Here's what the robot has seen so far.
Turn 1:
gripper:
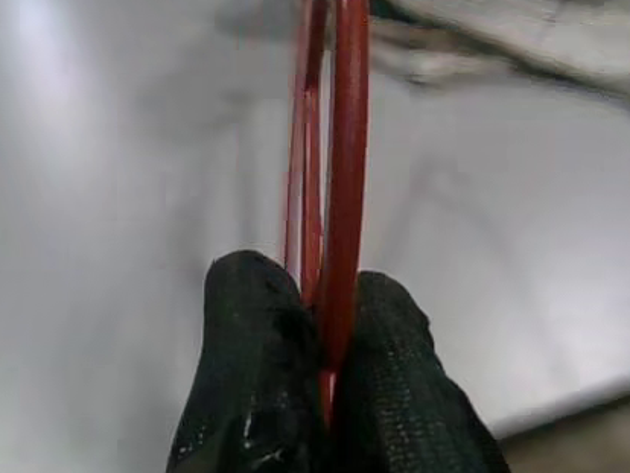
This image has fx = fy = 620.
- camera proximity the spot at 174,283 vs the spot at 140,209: spot at 174,283
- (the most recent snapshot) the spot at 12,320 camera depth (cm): 20.1
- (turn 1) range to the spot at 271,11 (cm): 42.7
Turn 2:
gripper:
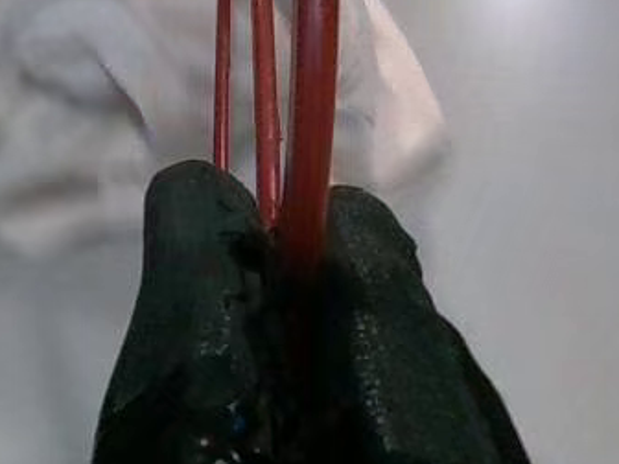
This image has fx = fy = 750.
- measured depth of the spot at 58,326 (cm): 23.1
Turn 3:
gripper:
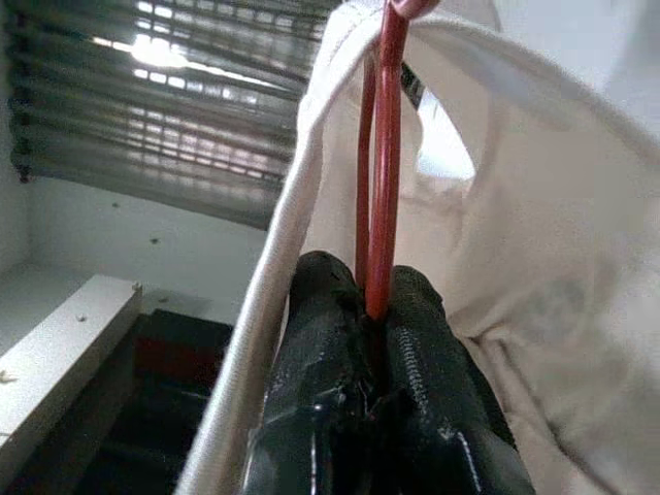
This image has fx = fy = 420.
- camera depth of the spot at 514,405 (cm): 20.2
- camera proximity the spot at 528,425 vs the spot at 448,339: spot at 448,339
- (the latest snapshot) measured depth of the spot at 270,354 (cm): 7.3
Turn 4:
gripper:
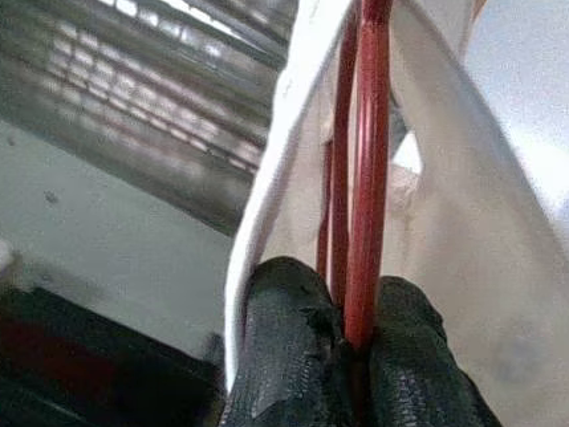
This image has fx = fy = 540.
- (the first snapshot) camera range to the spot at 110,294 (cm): 21.1
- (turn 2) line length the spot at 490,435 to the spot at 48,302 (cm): 20.0
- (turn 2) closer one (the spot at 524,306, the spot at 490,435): spot at 490,435
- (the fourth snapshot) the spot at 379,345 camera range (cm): 7.0
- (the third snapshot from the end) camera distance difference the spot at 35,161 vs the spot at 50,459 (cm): 5.5
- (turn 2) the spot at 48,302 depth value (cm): 23.8
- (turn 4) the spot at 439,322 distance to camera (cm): 8.0
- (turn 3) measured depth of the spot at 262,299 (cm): 7.3
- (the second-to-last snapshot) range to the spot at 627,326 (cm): 15.9
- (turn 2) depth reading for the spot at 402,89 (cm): 28.9
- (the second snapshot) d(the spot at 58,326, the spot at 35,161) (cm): 6.1
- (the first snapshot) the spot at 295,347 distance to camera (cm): 6.7
